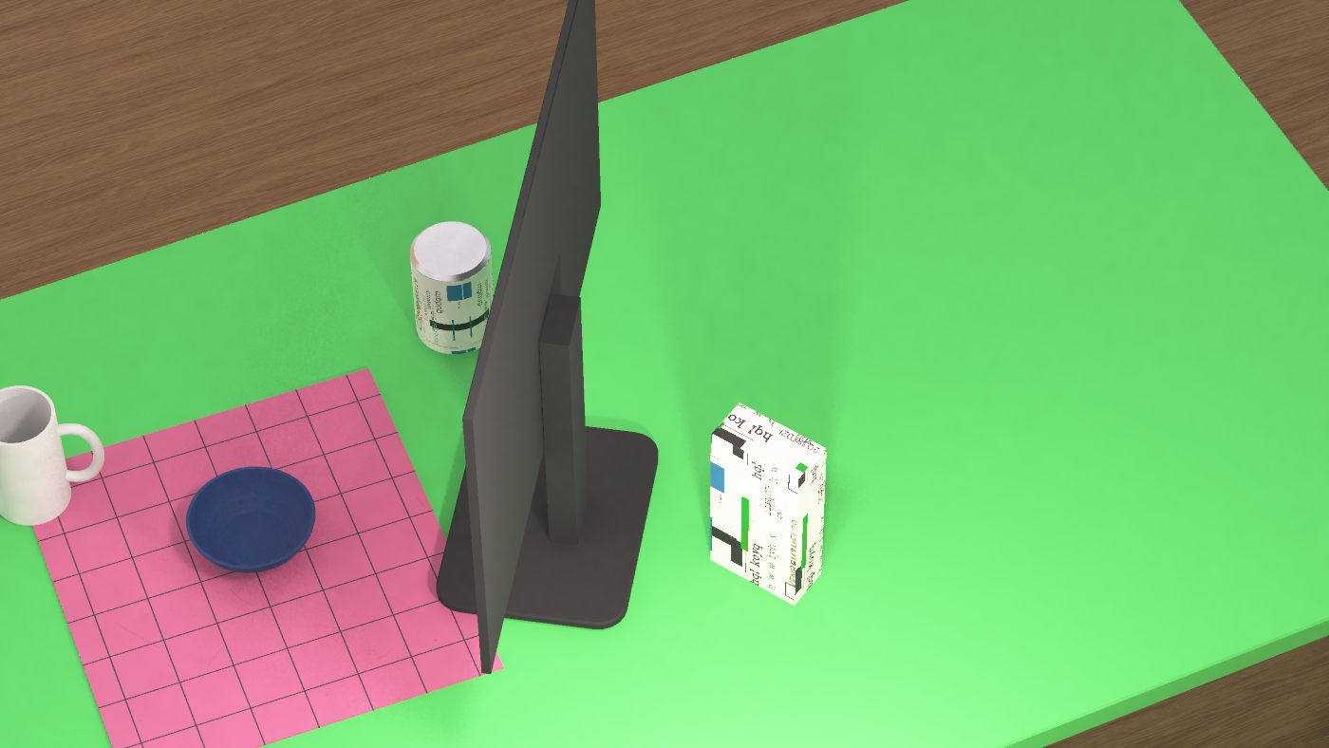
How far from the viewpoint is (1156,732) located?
4227 millimetres

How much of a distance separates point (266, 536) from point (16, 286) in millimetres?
1455

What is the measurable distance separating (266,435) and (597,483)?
0.310 m

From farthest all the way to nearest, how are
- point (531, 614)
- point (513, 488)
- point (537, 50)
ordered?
point (537, 50)
point (531, 614)
point (513, 488)

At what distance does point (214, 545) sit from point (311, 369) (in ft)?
0.736

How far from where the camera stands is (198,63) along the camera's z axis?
492.9cm

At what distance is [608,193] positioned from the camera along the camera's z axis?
3.595 metres

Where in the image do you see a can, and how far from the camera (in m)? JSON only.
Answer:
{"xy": [452, 286], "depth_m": 3.385}

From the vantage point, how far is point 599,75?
4909mm

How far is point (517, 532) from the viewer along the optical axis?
3.114 meters

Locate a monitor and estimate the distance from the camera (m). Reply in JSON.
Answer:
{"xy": [547, 401], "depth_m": 3.156}

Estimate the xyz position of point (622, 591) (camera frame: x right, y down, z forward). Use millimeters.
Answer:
(-37, 191, 3269)

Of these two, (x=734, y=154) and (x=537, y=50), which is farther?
(x=537, y=50)

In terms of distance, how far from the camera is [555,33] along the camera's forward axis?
4960mm

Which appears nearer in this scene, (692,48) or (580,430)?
(580,430)

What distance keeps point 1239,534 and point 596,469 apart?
57.6 cm

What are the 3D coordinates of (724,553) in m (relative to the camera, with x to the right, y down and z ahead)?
(0.053, 0.158, 3.285)

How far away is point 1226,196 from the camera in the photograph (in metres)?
3.587

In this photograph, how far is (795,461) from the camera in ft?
10.340
